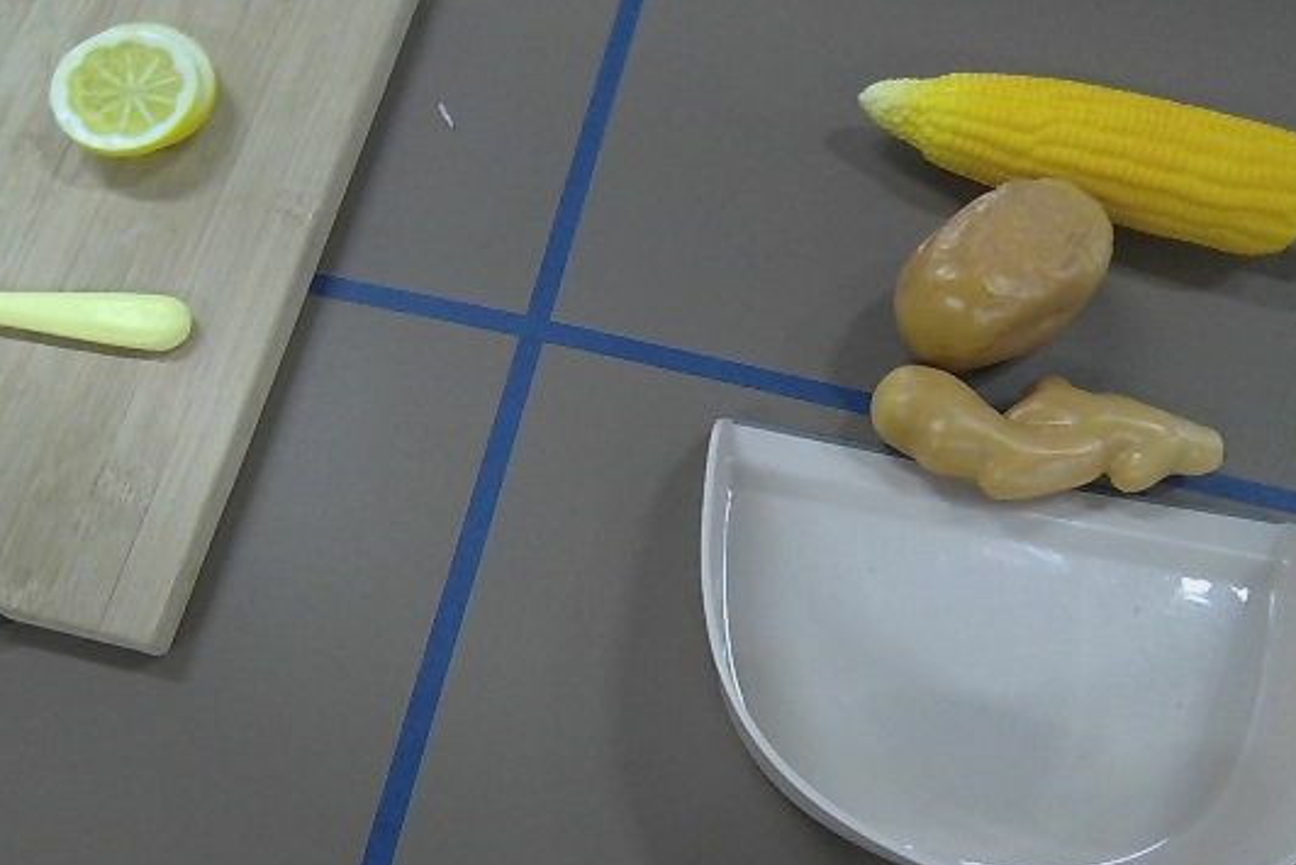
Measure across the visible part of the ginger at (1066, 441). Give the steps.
Physical size ≈ 13.0 cm
Opposite edges: (876, 424), (1219, 455)
Size in pixels = √((1219 − 876)² + (455 − 424)²) = 344 px
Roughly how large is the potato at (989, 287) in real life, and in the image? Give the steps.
Physical size ≈ 8.7 cm
Opposite edges: (913, 353), (1092, 199)
Size in pixels = √((1092 − 913)² + (353 − 199)²) = 236 px
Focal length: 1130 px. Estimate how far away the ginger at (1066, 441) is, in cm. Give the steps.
Distance = focal length × physical size / size in pixels = 1130 × 13.0 / 344 = 42.7 cm
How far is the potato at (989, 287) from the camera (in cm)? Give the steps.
Distance = focal length × physical size / size in pixels = 1130 × 8.7 / 236 = 41.7 cm
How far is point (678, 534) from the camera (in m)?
0.433
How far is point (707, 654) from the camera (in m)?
0.419
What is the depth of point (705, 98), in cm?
49.7
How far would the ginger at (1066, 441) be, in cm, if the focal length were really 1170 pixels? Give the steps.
Distance = focal length × physical size / size in pixels = 1170 × 13.0 / 344 = 44.2 cm
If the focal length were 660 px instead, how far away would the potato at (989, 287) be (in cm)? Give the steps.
Distance = focal length × physical size / size in pixels = 660 × 8.7 / 236 = 24.3 cm
